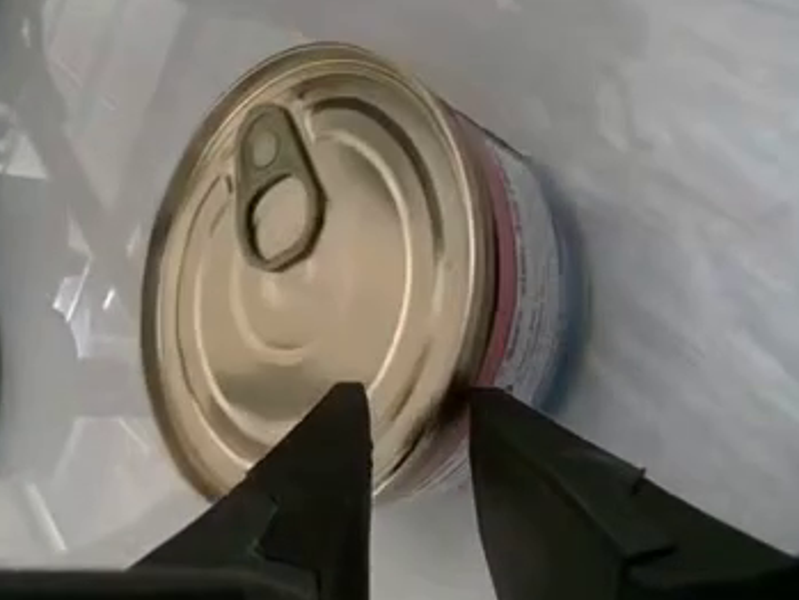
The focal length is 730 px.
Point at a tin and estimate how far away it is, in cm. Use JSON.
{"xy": [356, 253], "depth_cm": 12.2}
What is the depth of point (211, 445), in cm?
13.5
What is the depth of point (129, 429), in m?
0.240
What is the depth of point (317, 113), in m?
0.131
